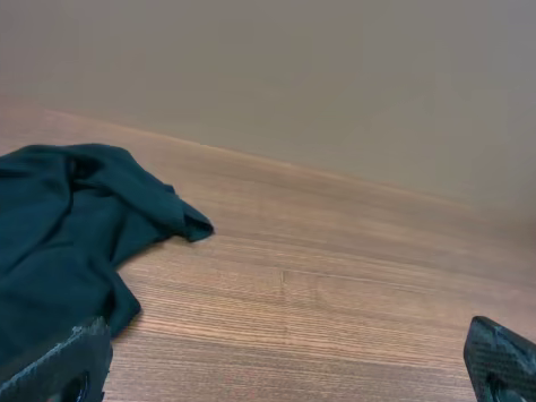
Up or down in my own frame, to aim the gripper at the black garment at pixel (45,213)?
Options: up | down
down
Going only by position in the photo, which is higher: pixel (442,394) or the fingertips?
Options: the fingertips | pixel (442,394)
the fingertips
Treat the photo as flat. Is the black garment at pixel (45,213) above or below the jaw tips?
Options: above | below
above
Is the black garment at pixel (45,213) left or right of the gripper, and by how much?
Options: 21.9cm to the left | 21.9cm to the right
21.9cm to the left
